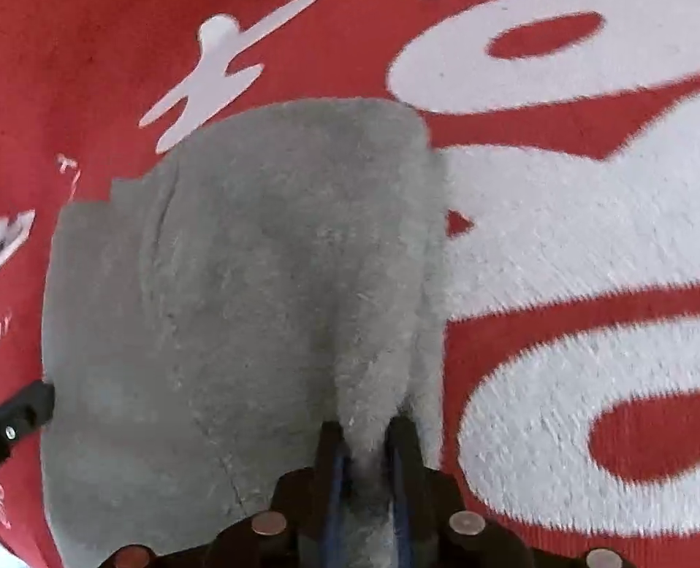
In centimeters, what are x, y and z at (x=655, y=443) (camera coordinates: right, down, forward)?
(8.1, 4.1, 9.4)

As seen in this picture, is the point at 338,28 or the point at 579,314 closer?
the point at 579,314

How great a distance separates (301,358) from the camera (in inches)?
4.52

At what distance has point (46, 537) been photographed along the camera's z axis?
381 mm

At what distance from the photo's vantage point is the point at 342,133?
12.6 cm

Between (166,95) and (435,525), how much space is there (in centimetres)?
34.6

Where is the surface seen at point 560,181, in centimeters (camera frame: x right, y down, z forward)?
(6.4, -3.3, 12.6)

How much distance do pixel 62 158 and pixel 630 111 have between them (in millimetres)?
497

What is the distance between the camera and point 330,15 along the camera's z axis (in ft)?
0.704

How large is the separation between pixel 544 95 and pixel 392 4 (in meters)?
0.102

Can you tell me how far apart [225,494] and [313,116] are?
117 mm

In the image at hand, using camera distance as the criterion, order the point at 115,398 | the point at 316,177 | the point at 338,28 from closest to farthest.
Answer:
the point at 316,177 → the point at 115,398 → the point at 338,28

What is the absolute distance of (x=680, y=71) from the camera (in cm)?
10.8

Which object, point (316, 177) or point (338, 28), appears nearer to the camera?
point (316, 177)

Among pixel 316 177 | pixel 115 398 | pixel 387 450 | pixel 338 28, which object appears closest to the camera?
pixel 387 450

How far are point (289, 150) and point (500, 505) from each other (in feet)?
0.402

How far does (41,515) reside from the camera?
15.21 inches

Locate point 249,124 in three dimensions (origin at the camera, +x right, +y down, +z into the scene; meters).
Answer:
(-0.035, -0.056, 0.148)

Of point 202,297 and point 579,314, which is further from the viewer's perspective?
point 202,297

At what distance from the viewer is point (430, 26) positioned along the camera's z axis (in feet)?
0.563

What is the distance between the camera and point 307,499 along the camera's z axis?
0.275 ft

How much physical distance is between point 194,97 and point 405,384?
0.255 m

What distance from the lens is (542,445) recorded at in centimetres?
11.1
